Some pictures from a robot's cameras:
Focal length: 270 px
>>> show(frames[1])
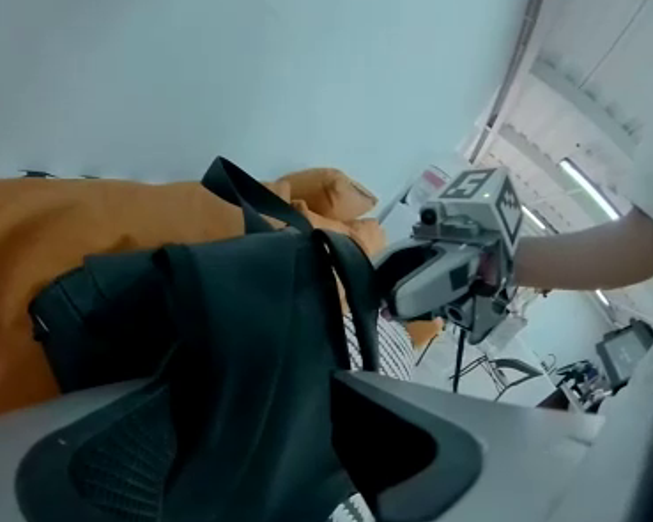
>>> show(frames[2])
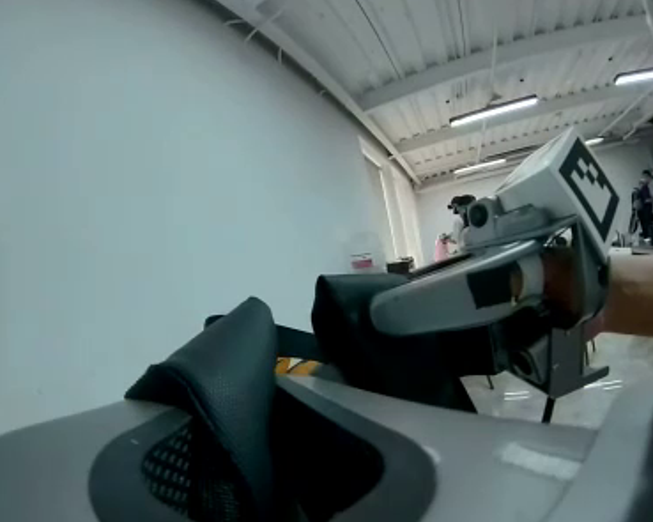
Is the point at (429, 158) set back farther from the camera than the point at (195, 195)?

yes

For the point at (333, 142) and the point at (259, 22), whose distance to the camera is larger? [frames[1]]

point at (333, 142)

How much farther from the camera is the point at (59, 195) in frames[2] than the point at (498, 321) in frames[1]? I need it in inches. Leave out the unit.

8.6

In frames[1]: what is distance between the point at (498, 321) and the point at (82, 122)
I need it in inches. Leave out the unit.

20.1

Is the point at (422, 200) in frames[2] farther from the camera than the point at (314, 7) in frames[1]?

yes

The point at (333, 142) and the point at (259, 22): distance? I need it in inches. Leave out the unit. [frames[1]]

16.0

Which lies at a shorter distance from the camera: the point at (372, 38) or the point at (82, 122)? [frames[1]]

point at (82, 122)

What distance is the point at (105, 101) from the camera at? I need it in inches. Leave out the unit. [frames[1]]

7.9

